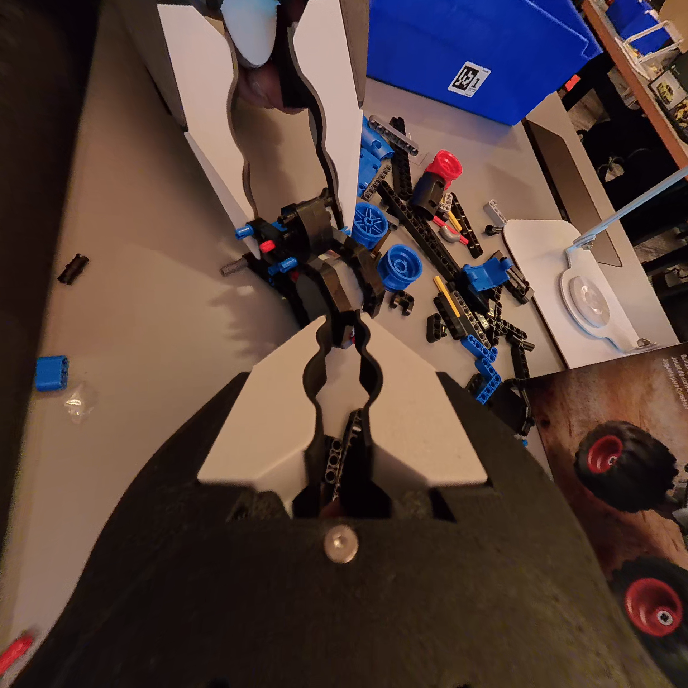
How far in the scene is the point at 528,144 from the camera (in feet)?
1.386

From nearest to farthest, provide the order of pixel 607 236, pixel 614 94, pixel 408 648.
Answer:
pixel 408 648
pixel 607 236
pixel 614 94

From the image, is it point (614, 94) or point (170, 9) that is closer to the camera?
point (170, 9)

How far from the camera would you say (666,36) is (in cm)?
136.1

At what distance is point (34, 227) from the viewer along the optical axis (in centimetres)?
13.2

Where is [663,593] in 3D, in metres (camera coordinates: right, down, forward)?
(0.190, 0.148, 0.171)

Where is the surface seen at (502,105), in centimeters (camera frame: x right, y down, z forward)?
(20.7, -31.2, 37.7)

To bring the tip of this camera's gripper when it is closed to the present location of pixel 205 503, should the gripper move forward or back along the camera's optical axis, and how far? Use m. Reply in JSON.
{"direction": "back", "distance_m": 0.094}

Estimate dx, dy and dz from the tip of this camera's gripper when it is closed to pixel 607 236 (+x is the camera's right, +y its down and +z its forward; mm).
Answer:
(393, -145, 279)

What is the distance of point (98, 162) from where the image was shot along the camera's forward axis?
16.6 cm

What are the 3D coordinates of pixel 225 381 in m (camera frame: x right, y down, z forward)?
(-0.064, 0.020, 0.156)

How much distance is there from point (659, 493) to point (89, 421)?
31.1 cm

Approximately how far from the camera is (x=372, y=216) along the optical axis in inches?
8.58

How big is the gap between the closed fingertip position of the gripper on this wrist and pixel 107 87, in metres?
0.212

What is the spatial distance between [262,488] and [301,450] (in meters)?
0.012

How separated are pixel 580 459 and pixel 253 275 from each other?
0.265m

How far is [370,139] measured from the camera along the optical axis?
259 millimetres

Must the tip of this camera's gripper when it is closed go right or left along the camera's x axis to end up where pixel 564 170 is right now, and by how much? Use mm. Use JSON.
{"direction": "right", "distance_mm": 342}

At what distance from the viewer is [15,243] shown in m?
0.125

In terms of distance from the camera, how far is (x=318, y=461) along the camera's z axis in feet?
0.252

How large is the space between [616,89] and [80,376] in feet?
8.082

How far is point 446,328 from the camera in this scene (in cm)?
23.6

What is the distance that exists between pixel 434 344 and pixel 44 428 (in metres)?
0.225

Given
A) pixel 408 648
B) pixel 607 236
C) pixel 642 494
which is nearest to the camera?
pixel 408 648

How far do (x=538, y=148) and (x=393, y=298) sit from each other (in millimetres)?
428

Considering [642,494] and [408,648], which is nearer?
[408,648]

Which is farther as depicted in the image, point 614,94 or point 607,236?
point 614,94
